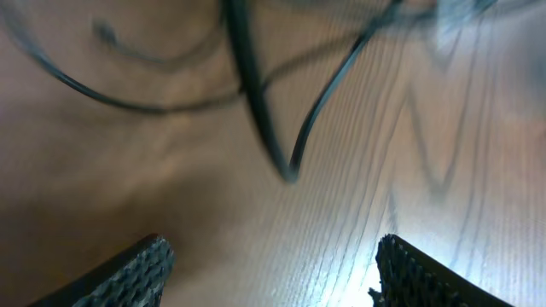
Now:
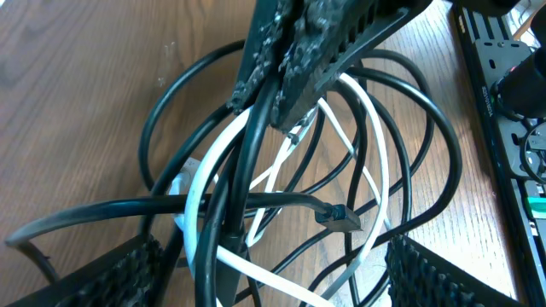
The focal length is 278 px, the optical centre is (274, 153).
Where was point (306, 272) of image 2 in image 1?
[370, 228]
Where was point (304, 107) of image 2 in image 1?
moved
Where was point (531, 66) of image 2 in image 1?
out of view
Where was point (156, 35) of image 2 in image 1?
out of view
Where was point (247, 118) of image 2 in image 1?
moved
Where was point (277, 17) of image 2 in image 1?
moved
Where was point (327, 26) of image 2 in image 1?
moved
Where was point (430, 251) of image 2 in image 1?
on the gripper
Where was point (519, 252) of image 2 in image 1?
out of view
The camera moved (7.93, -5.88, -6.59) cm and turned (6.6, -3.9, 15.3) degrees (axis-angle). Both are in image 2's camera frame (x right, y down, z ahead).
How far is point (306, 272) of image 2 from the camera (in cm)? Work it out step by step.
Match in image 1: (370, 228)
Lens distortion: small
Corrected for the turn = (370, 228) rotated by (-6.6, 3.9, -15.3) degrees = (417, 233)
Shift in x = 417 - 306 = 111 px
Pixels from centre = 417 - 274 = 143 px
Depth = (focal length * move right - pixels from centre * move ahead) / shift = (278 * 7.93 - 143 * (-6.59)) / 111 = (2204.54 - (-942.37)) / 111 = 3146.91 / 111 = 28.4 cm
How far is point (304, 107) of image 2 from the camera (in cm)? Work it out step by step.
Match in image 1: it moved, so can't triangulate
Depth ≈ 8.2 cm
